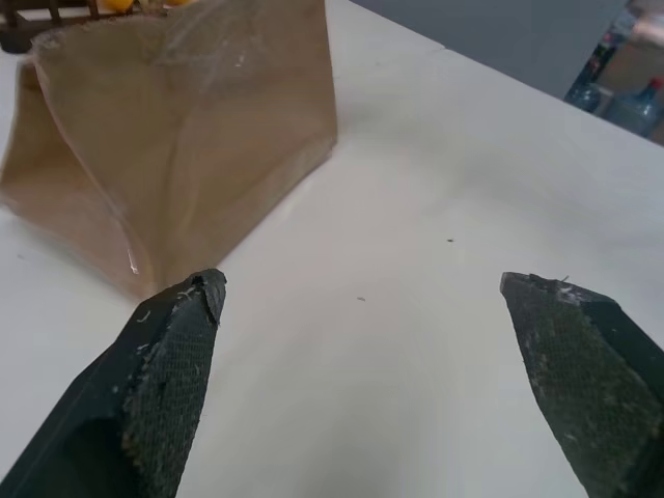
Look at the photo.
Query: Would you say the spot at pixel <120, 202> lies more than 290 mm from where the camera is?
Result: No.
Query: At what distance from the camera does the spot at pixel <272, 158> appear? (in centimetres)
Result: 27.0 cm.
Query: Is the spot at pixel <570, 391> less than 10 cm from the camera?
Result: Yes.
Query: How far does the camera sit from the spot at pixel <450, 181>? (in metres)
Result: 0.347 m.
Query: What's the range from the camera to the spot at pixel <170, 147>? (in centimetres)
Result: 19.2 cm.
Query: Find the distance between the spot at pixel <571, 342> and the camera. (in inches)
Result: 3.0 in.
